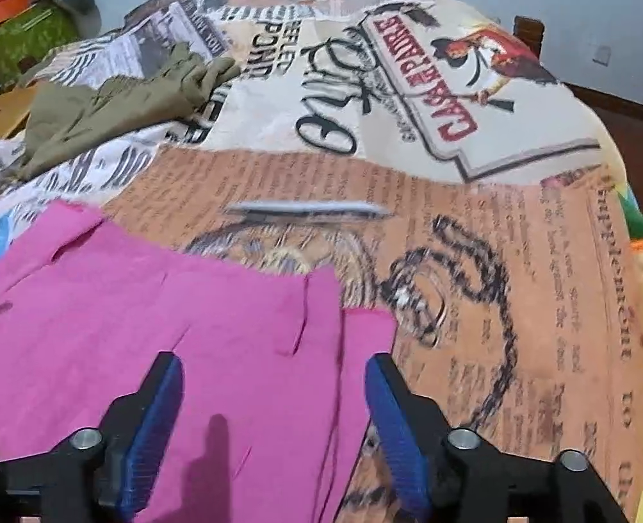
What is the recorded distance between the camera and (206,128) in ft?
1.18

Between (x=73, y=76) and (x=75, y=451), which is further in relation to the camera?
(x=73, y=76)

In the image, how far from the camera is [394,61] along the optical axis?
0.43m

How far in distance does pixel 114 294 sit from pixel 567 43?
1.74 metres

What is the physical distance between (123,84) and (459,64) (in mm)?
433

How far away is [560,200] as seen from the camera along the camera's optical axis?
27.2 centimetres

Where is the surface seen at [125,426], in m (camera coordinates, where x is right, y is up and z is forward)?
(-0.042, -0.037, 0.074)

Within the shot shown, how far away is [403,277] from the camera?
24.3 cm

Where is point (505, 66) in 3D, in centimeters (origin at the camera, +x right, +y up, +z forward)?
(20.6, 20.8, 36.0)

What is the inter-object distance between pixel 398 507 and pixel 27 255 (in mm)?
268

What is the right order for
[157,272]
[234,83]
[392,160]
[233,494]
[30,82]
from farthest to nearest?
[30,82], [234,83], [392,160], [157,272], [233,494]

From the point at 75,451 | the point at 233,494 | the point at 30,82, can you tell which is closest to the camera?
the point at 75,451

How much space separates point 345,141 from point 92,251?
21.6cm

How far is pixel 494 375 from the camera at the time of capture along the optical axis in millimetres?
202

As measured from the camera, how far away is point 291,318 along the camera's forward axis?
0.627 feet

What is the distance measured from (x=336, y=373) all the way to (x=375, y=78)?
34.9 centimetres

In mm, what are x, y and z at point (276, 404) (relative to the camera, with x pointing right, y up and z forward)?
(-18, -61, 161)

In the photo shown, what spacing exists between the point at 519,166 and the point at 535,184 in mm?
21

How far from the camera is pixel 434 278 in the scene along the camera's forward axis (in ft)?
0.80

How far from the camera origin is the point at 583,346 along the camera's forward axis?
0.21m

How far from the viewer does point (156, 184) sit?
320 mm

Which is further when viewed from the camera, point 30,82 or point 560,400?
point 30,82

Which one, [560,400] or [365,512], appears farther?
[560,400]
